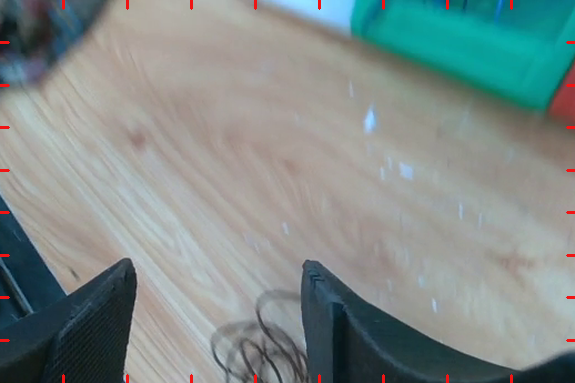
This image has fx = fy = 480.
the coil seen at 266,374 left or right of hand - right
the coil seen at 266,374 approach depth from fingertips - 0.022m
